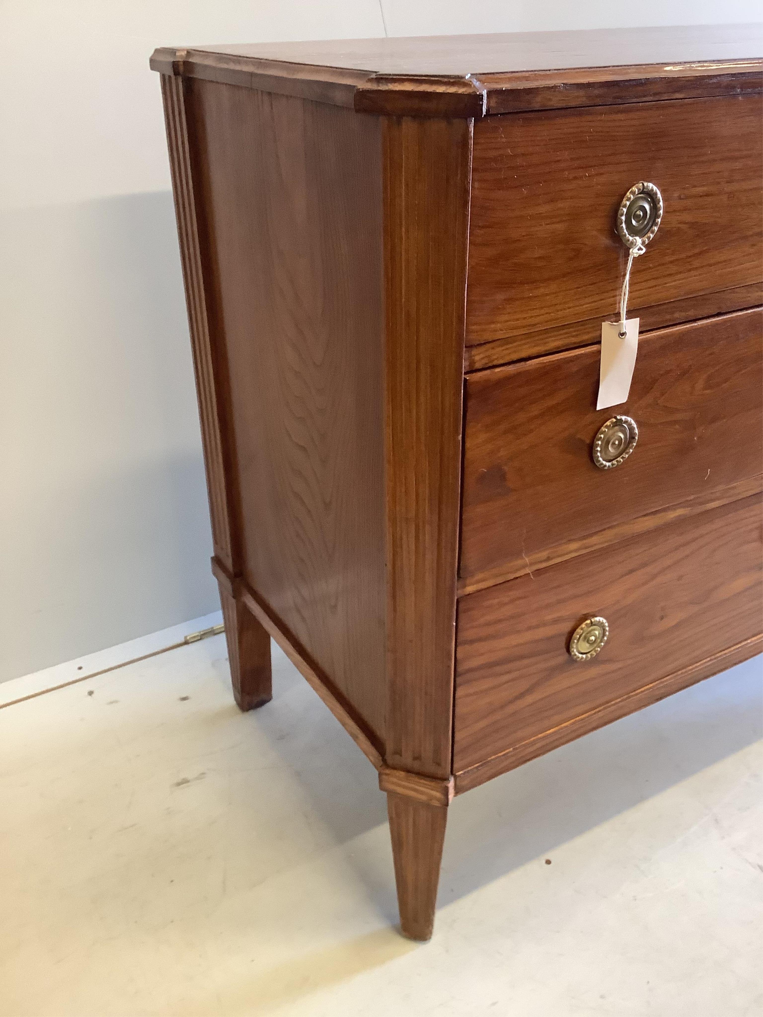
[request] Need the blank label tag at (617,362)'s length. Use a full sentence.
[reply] The estimated length of the blank label tag at (617,362) is 62 mm.
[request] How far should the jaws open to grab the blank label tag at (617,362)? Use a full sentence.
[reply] For the blank label tag at (617,362), the width is 22 mm.
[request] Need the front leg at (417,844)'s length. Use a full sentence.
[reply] The object referred to as the front leg at (417,844) is roughly 126 mm long.
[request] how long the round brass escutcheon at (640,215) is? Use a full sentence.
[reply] The object referred to as the round brass escutcheon at (640,215) is roughly 41 mm long.
